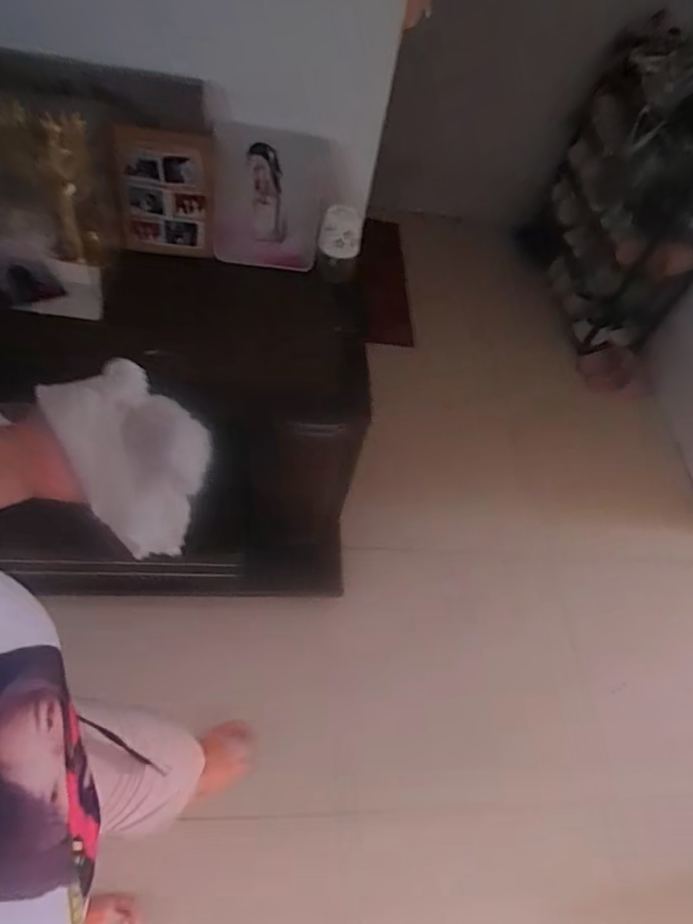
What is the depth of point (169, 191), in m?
1.031
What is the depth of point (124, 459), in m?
0.502
